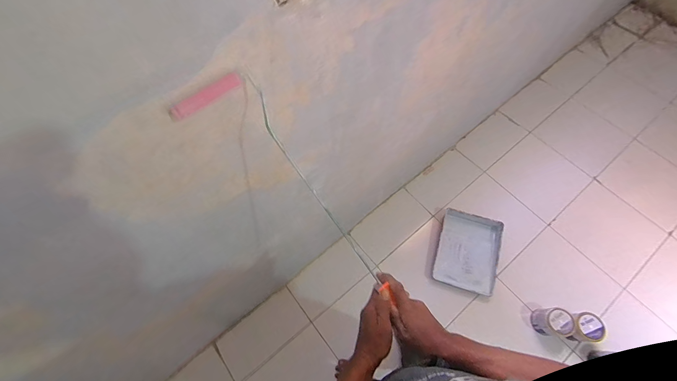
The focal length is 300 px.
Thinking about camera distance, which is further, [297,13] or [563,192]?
[563,192]

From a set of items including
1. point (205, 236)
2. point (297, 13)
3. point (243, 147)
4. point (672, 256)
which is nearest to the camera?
point (297, 13)

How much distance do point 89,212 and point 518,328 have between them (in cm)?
155.8

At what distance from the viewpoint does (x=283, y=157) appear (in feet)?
2.23

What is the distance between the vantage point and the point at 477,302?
4.476 ft

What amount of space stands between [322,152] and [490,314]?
1103 millimetres

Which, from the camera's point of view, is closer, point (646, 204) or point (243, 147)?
point (243, 147)

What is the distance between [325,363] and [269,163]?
3.463 ft

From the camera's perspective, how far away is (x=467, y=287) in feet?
4.52

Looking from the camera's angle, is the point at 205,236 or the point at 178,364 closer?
the point at 205,236

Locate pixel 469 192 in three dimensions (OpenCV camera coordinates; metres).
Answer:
(0.722, 0.012, 1.680)

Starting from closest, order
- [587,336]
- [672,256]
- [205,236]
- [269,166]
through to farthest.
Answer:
[269,166], [205,236], [587,336], [672,256]

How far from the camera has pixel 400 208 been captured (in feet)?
5.18

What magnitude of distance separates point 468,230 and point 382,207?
432mm

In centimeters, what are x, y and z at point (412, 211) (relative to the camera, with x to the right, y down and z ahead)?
(38.0, 11.0, 157.5)

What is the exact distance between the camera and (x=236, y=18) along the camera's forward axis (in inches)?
15.89

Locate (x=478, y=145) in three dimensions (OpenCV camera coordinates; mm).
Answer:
(806, -261, 1757)

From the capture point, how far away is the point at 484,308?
1.35 metres

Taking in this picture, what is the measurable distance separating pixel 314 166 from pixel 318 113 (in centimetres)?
20.3

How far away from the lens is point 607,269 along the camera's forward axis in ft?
4.69

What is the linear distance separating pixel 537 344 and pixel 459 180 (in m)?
0.83

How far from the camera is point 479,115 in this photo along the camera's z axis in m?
1.75

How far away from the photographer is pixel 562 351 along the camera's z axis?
1301 mm
